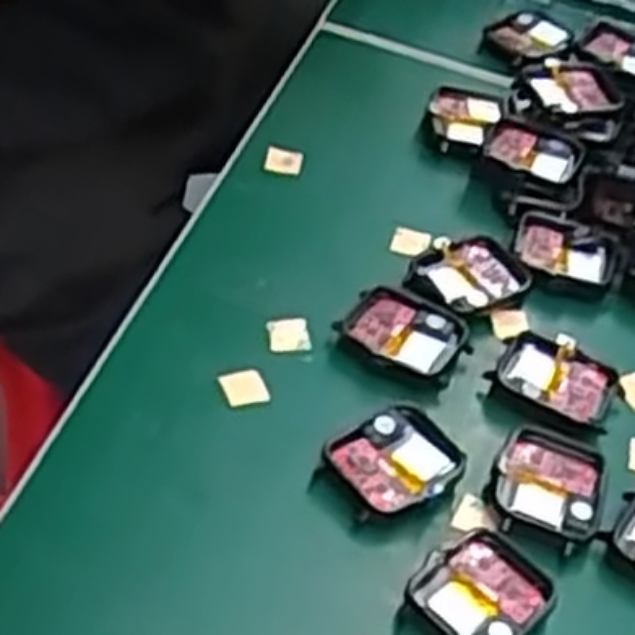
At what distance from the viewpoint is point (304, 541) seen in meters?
0.392

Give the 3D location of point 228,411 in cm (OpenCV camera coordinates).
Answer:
(-3.2, 3.4, 43.0)

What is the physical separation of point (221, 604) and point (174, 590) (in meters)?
0.016

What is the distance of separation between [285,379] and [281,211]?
0.332 feet

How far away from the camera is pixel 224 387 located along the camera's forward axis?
43.6 cm

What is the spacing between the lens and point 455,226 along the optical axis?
51.7cm

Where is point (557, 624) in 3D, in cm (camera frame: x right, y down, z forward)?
(7.8, 9.9, 38.2)

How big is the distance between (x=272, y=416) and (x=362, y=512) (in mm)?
54

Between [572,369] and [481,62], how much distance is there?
8.46 inches

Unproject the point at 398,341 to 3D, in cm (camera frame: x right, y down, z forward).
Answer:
(3.1, 0.9, 45.1)

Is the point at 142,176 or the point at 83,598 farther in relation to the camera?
the point at 142,176

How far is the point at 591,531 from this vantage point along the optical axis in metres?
0.402

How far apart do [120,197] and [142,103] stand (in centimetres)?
6.7

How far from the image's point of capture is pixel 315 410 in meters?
0.430

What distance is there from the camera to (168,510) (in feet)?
1.309

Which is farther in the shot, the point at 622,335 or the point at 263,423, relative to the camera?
the point at 622,335

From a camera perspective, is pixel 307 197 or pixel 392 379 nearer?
pixel 392 379

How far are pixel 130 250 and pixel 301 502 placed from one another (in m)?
0.401

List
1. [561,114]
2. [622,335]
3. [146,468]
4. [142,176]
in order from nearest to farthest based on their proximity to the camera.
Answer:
[146,468] → [622,335] → [561,114] → [142,176]

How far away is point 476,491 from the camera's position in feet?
1.374

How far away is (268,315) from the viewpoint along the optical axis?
0.462m

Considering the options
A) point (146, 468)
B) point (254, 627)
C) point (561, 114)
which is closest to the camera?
point (254, 627)

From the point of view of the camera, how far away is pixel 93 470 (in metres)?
0.418
